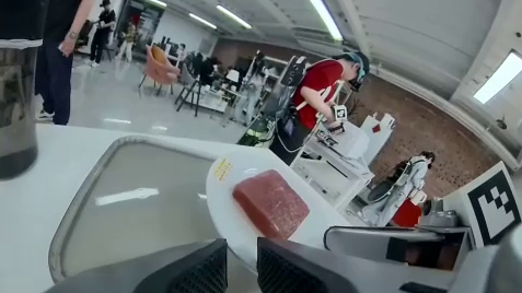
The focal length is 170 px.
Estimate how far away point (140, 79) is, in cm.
335.7
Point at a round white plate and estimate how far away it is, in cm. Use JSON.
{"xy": [235, 166], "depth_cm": 14.9}
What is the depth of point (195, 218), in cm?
19.1
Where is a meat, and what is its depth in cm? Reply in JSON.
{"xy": [269, 201], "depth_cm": 12.3}
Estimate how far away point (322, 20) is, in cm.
262.0
